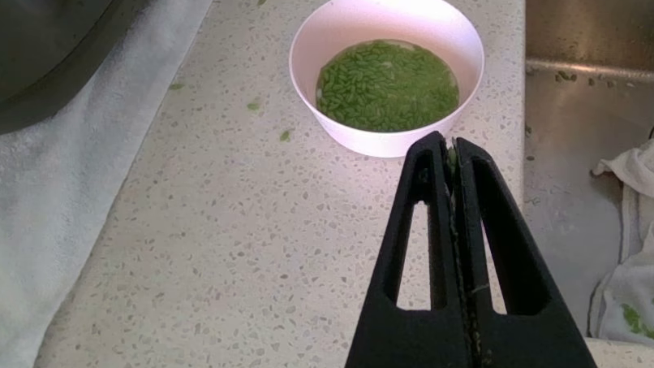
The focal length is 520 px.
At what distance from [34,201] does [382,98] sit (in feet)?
0.689

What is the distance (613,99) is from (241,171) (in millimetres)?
417

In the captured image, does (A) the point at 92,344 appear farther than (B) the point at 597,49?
No

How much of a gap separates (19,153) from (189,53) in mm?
118

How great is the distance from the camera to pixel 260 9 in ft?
1.262

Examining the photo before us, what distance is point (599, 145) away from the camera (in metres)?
0.497

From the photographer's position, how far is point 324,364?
25.8 cm

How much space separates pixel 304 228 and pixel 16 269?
15.5 cm

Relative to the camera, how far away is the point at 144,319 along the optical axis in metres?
0.283

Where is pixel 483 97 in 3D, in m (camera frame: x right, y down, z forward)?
(0.099, -0.055, 0.319)

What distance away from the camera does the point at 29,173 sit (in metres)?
0.330

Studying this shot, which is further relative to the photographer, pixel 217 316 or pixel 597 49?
pixel 597 49

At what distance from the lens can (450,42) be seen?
1.047ft

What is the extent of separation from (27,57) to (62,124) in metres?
0.085

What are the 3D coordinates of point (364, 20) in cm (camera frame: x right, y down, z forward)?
(2.5, -10.6, 33.6)

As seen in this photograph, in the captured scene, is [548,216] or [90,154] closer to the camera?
[90,154]

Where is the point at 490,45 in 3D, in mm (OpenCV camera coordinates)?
(111, -94, 341)

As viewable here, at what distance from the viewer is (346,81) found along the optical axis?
328 mm

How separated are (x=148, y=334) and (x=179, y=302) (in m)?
0.021

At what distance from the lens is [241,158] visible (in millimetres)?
326

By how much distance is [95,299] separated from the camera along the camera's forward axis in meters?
0.293
